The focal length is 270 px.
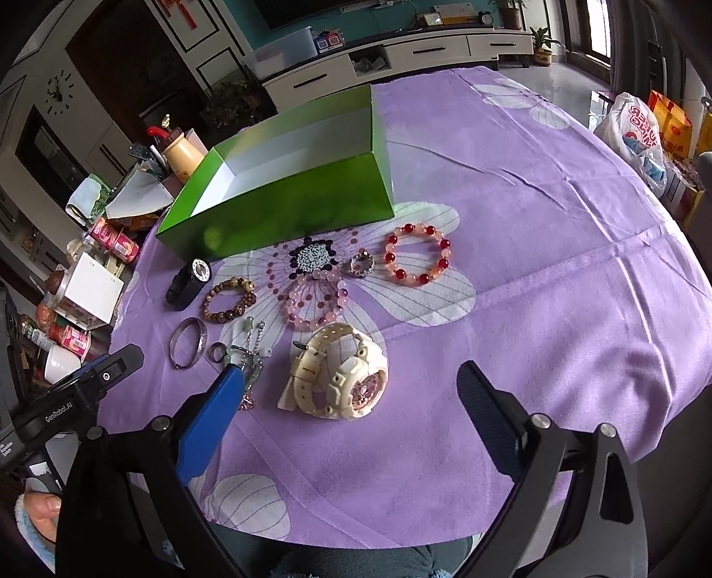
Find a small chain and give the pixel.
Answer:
(249,356)

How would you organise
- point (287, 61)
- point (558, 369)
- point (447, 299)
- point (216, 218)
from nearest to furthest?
1. point (558, 369)
2. point (447, 299)
3. point (216, 218)
4. point (287, 61)

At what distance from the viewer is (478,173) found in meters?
0.243

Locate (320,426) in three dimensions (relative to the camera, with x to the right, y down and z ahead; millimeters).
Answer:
(-22, 95, 172)

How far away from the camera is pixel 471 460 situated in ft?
0.419

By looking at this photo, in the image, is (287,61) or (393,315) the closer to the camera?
(393,315)

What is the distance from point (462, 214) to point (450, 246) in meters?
0.038

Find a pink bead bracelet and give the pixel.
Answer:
(318, 302)

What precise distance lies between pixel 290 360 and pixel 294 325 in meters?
0.031

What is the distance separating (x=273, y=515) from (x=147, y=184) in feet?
2.100

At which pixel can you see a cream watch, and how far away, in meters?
[338,378], 0.143 meters

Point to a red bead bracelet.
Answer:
(418, 253)

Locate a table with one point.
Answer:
(556,222)

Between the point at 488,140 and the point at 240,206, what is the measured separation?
0.290m

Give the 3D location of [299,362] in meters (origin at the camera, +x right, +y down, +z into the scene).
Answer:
(-0.036, 0.050, 0.179)

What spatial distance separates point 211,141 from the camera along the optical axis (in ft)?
5.091

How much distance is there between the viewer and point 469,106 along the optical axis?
0.324 meters

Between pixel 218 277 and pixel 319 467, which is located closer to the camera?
pixel 319 467

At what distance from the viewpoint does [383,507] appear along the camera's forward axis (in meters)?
0.127

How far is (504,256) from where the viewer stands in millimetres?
190

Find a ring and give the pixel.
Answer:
(361,265)

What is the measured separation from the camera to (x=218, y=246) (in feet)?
0.939

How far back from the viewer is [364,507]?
5.14 inches
